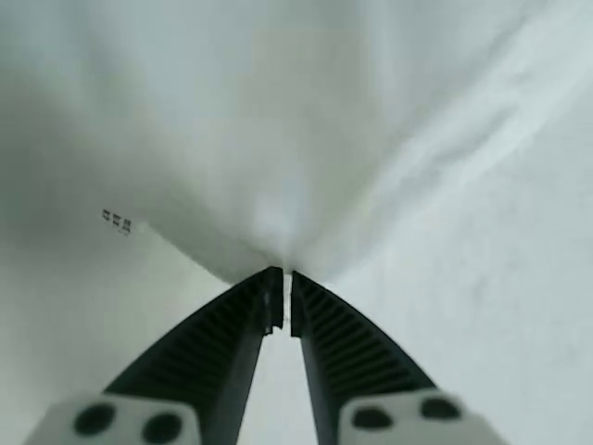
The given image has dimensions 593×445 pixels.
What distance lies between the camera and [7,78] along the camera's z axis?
12.8cm

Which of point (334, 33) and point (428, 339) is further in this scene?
point (428, 339)

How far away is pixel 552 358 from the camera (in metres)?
0.17

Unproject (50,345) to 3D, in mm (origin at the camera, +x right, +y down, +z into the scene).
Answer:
(-103, 50, 170)

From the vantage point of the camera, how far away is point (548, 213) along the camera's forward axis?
5.61 inches

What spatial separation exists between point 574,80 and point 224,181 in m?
0.11

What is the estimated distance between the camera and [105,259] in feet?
0.51

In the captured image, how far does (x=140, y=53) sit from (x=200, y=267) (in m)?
0.07

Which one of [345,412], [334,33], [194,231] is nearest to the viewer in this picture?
[345,412]

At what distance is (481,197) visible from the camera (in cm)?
14.1

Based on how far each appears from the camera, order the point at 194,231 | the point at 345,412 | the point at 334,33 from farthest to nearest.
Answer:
the point at 194,231, the point at 334,33, the point at 345,412

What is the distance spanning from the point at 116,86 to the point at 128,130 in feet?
0.04

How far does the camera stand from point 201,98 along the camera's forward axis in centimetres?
13.0

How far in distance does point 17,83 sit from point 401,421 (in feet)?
0.47

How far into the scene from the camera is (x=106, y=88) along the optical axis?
129mm

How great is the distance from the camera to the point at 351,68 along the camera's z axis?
125mm

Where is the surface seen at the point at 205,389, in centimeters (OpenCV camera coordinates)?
(-2.0, 3.3, 8.4)

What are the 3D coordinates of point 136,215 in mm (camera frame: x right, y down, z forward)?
(-59, -3, 147)

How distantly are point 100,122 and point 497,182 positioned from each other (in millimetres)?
130

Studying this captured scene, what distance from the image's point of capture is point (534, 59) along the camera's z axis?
0.404 feet

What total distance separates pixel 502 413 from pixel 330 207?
12.1 cm

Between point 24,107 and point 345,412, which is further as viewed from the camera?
point 24,107
